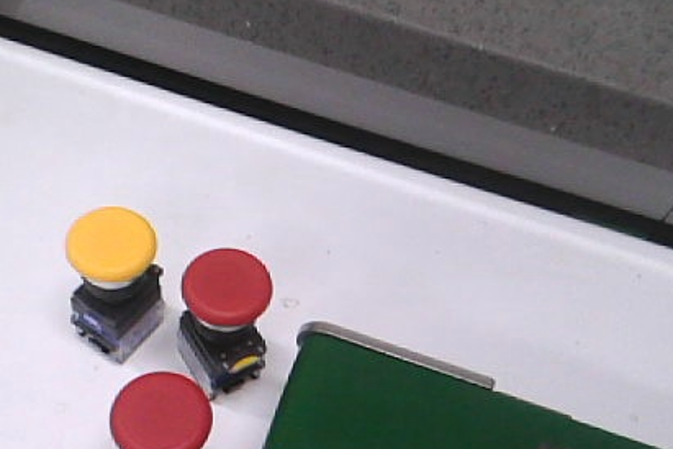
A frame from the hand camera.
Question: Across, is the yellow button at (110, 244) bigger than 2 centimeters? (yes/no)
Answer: yes

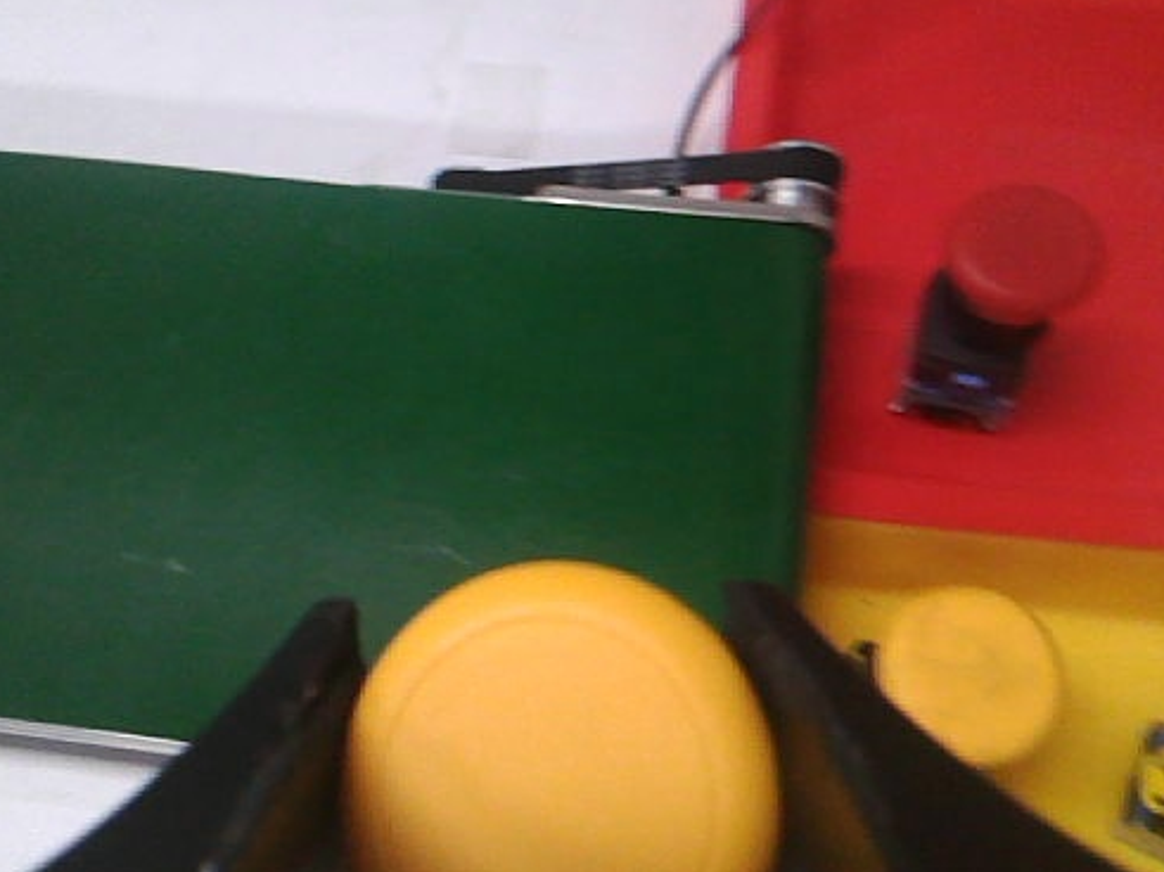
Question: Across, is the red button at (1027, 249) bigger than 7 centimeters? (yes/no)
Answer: no

